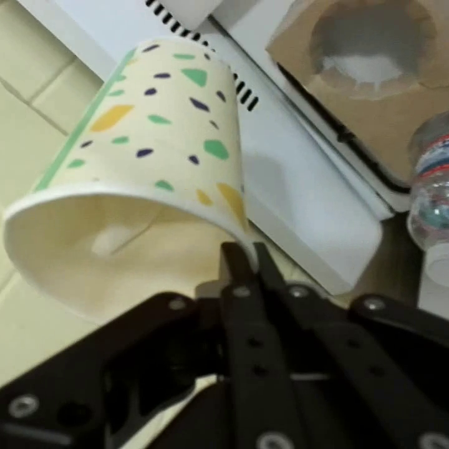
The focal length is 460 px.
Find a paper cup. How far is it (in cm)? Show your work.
Pixel: (125, 219)
Edges: (73, 310), (236, 100)
Size in pixels = sqrt((236 - 73)**2 + (310 - 100)**2) = 266 px
Actual size ~ 12.0 cm
Depth = focal length * actual size / size in pixels = 460 * 12.0 / 266 = 20.8 cm
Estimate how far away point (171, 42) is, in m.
0.22
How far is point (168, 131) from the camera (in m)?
0.16
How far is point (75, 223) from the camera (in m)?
0.20
